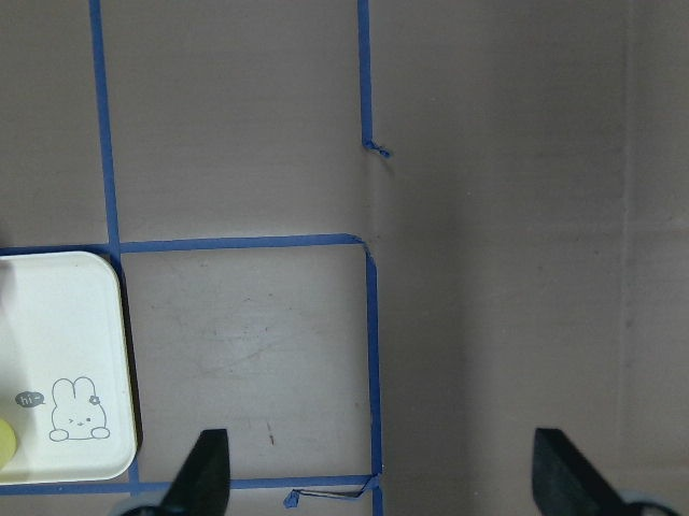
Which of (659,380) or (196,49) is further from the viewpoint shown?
(659,380)

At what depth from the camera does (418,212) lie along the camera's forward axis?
46.5 centimetres

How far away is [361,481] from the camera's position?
49.3 centimetres

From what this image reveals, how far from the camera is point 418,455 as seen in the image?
490 mm

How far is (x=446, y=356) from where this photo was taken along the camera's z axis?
48.0 centimetres

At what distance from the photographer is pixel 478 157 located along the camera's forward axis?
45.9 cm

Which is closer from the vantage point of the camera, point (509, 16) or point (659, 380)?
point (509, 16)

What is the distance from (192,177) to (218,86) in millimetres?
86

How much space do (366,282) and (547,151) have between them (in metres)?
0.206

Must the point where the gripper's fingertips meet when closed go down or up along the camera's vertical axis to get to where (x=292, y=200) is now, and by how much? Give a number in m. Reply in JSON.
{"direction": "up", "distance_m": 0.113}

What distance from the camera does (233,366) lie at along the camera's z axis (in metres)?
0.481

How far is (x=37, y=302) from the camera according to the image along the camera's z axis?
472mm

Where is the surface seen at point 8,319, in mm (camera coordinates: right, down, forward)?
(-323, 57, 474)

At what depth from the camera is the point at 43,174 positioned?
461mm

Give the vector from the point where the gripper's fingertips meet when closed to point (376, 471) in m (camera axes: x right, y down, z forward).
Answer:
(0.016, 0.151, 0.332)

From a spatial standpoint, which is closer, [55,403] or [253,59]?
[253,59]

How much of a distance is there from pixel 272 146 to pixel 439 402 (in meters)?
0.291

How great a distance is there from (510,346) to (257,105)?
12.89 inches

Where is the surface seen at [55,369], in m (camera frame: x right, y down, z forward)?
(-0.281, 0.105, 0.479)

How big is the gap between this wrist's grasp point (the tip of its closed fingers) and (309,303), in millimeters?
318

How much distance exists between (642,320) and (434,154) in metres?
0.255

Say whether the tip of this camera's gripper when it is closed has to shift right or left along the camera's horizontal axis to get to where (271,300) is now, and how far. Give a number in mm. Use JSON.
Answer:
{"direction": "left", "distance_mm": 84}

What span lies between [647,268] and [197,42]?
465 mm

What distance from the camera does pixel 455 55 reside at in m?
0.449

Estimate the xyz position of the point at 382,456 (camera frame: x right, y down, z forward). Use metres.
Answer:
(0.035, 0.193, 0.490)
